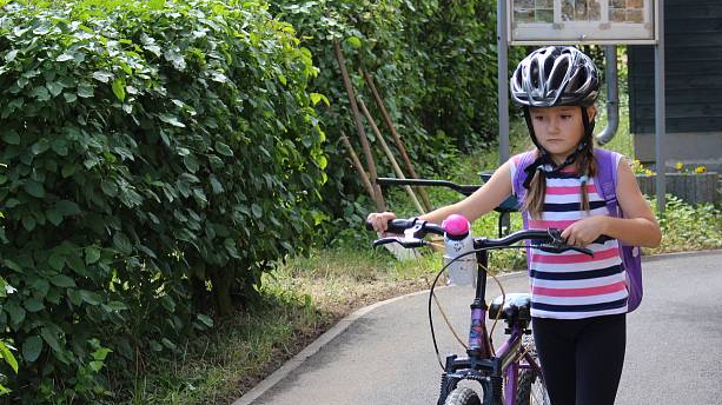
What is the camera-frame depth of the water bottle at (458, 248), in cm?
421.1
